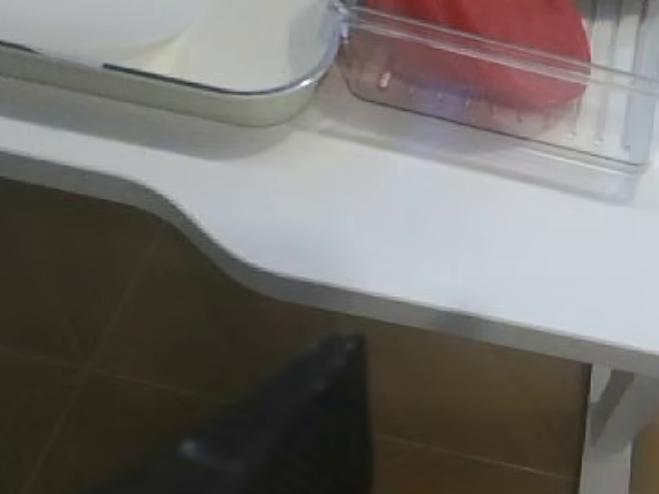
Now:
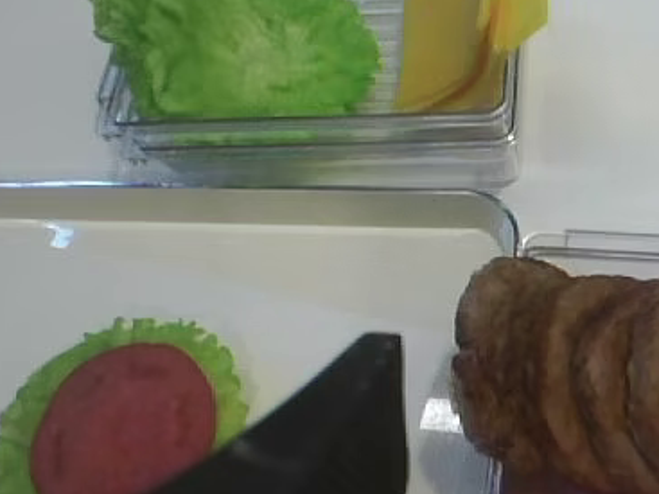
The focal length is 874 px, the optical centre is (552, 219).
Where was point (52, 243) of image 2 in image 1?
out of view
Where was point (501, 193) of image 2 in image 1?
out of view
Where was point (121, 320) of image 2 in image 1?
out of view
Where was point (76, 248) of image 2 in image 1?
out of view
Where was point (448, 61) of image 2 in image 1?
out of view
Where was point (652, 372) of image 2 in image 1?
out of view
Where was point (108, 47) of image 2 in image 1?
out of view
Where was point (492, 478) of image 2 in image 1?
out of view
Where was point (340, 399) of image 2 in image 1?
on the gripper
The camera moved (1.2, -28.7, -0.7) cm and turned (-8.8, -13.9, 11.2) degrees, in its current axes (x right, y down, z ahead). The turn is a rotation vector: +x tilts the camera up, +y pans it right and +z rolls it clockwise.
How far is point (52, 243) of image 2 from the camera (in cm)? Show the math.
Match in image 1: out of view, so can't triangulate
Depth ≈ 46.6 cm
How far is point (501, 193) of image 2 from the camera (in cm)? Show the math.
Match in image 1: out of view, so can't triangulate
Depth ≈ 45.0 cm
